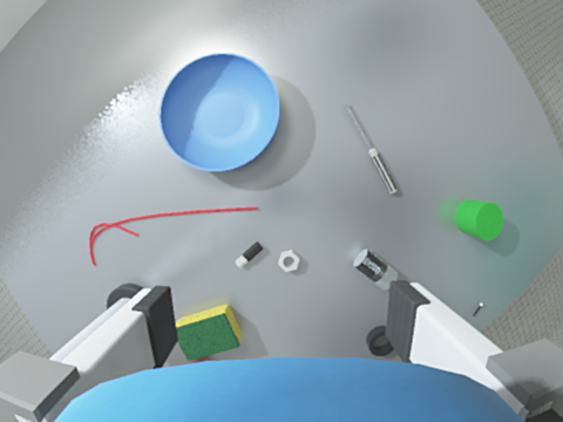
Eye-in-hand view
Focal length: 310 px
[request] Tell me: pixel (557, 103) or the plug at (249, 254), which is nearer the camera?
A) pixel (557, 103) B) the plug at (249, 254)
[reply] B
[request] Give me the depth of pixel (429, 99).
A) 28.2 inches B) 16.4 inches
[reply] B
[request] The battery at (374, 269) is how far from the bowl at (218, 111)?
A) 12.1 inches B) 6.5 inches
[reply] A
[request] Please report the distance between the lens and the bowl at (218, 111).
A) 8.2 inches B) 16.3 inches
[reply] B
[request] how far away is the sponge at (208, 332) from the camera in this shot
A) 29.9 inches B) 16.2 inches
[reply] B
